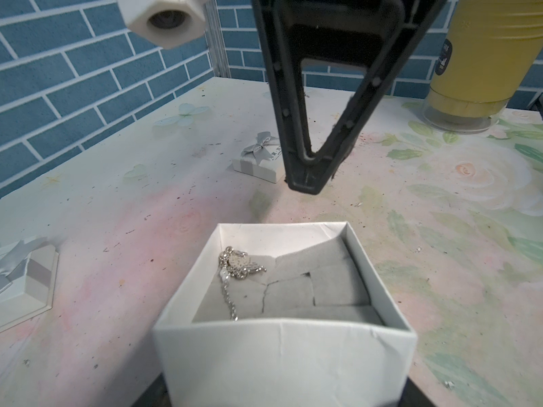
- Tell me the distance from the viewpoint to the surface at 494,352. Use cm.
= 15.5
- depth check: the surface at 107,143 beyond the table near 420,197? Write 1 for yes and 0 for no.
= 1
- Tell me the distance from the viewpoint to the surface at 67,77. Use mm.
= 412
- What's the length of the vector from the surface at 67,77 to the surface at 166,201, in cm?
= 30.4
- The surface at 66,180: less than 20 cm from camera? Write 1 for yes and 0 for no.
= 0
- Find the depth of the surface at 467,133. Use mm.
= 348
